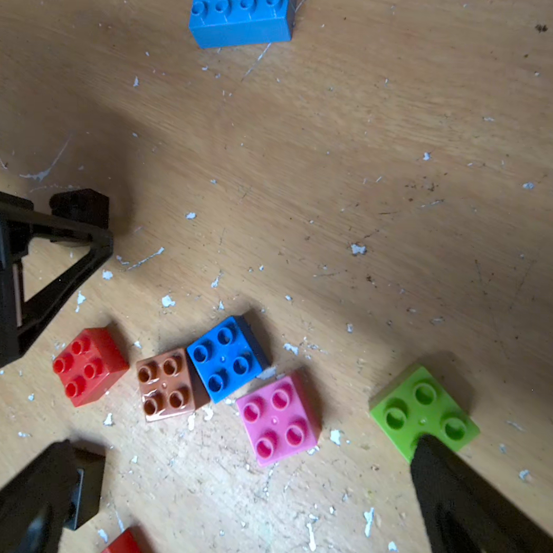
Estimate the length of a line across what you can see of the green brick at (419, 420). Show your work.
Physical span ≈ 3.1 cm
Edge pixels: (392, 443), (450, 395)
Span in pixels = √((450 - 392)² + (443 - 395)²) = 75 px
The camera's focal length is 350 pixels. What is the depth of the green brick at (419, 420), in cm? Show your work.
Distance = focal length · physical span / span in pixels = 350 · 3.1 / 75 = 14.5 cm
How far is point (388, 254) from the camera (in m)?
0.18
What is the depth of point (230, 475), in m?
0.20
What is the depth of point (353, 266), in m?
0.19
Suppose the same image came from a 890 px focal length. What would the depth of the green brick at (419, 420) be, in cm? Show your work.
Distance = focal length · physical span / span in pixels = 890 · 3.1 / 75 = 36.8 cm
